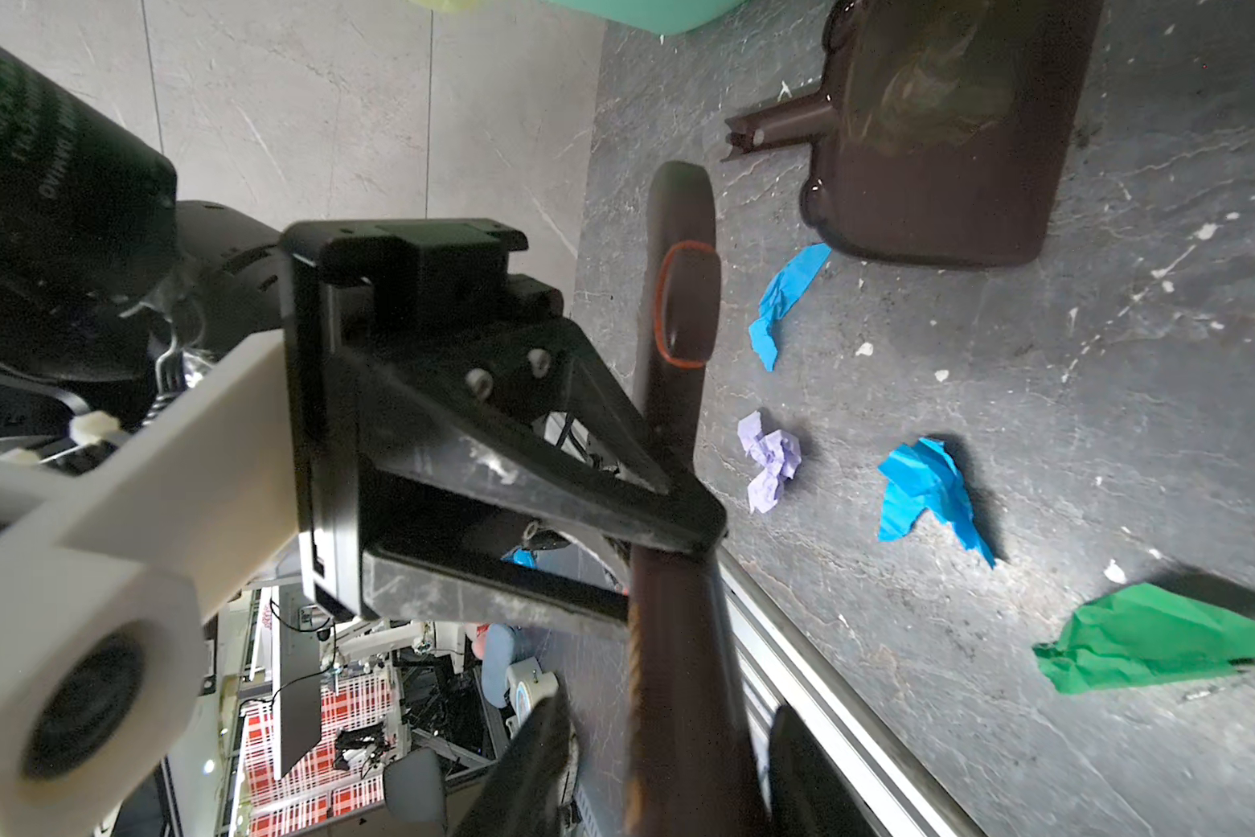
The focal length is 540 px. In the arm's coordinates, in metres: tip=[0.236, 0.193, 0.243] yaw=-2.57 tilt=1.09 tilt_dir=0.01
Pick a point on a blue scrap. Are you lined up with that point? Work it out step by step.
Blue scrap: pixel (789, 301)
Going straight down, the gripper lands at: (1145, 556)
Gap right in the picture ≈ -0.195 m
Gap up in the picture ≈ 0.135 m
Picture right, in the arm's axes = (cos(yaw), sin(yaw)) = (cos(-2.57), sin(-2.57)) = (-0.841, -0.541)
Picture up, in the arm's axes = (-sin(yaw), cos(yaw)) = (0.541, -0.841)
Move = gap right · picture right + gap up · picture up = -0.195 · (-0.841, -0.541) + 0.135 · (0.541, -0.841) = (0.237, -0.008) m
Target = tip + move = (0.236, 0.193) + (0.237, -0.008) = (0.473, 0.185) m
Length of the move = √(0.237² + (-0.008)²) = 0.237 m
Lined up (within 0.02 m)? 0.237 ≥ 0.02, so no
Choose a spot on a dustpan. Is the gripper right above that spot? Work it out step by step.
Dustpan: pixel (954, 116)
Going straight down, the gripper lands at: (1145, 556)
Gap right in the picture ≈ -0.071 m
Gap up in the picture ≈ 0.202 m
Picture right, in the arm's axes = (cos(yaw), sin(yaw)) = (cos(-2.57), sin(-2.57)) = (-0.841, -0.541)
Picture up, in the arm's axes = (-sin(yaw), cos(yaw)) = (0.541, -0.841)
Move = gap right · picture right + gap up · picture up = -0.071 · (-0.841, -0.541) + 0.202 · (0.541, -0.841) = (0.169, -0.131) m
Target = tip + move = (0.236, 0.193) + (0.169, -0.131) = (0.405, 0.062) m
Length of the move = √(0.169² + (-0.131)²) = 0.214 m
Lined up (within 0.02 m)? 0.214 ≥ 0.02, so no
